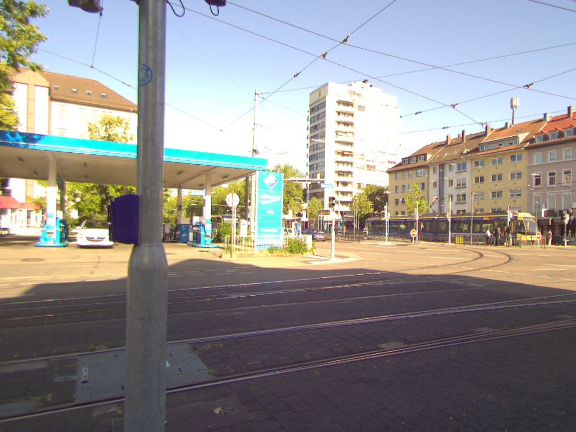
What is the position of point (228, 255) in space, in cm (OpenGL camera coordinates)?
(-253, -165, -1775)

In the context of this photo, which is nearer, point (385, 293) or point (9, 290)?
point (385, 293)

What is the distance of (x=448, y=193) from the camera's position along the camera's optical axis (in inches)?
2933

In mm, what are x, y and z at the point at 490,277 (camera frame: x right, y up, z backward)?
(5508, -1616, -10574)

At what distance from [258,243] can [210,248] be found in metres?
3.60

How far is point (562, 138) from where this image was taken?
180 ft

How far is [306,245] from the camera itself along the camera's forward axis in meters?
21.0

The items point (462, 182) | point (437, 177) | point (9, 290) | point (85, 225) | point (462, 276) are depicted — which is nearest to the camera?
point (9, 290)

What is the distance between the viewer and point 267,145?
30.8 meters

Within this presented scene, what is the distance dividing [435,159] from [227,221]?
53.9 metres

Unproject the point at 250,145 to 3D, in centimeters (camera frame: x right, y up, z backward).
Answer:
(-289, 534, -3280)

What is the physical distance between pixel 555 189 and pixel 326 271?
58.3 meters

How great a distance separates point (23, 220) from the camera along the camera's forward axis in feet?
158

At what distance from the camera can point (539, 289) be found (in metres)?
8.58

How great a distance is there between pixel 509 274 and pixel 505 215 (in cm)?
2748

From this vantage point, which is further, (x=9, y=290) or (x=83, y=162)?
(x=83, y=162)

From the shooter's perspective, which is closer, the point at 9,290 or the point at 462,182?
the point at 9,290

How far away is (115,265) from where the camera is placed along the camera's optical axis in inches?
566

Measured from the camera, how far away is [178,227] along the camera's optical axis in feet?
106

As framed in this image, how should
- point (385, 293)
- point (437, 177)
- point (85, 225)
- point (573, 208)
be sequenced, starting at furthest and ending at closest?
point (437, 177) > point (573, 208) > point (85, 225) > point (385, 293)

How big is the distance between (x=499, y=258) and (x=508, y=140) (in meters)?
56.1

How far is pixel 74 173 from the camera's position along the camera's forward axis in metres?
31.3

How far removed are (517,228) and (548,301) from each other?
35.8 meters
